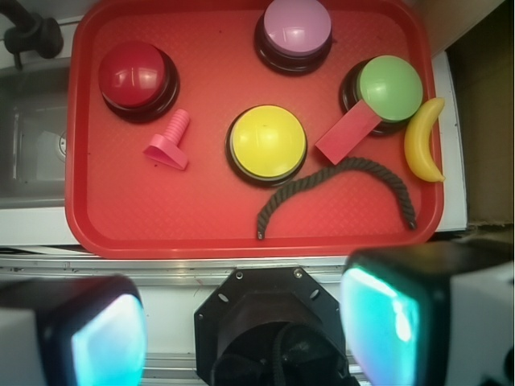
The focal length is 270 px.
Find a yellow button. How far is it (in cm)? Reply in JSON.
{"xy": [267, 141], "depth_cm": 26.7}
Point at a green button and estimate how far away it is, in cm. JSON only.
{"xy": [389, 87], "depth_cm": 26.9}
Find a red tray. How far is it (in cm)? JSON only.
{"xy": [88, 216], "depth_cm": 29.6}
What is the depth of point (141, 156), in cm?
29.9
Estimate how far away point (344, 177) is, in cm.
29.8
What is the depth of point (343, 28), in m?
0.31
